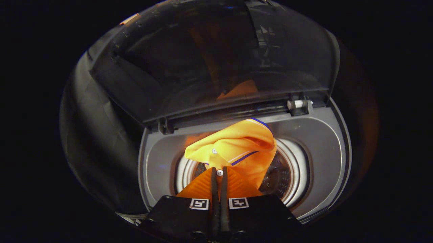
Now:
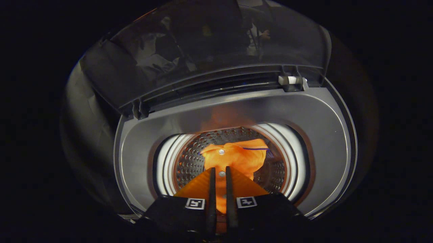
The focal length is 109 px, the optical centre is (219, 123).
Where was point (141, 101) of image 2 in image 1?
[166, 119]
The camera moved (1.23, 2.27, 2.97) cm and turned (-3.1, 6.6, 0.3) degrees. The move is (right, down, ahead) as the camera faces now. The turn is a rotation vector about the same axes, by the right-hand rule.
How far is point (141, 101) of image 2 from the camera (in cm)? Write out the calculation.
Match in image 1: (166, 119)
Lens distortion: too large to triangulate
Depth ≈ 13.8 cm
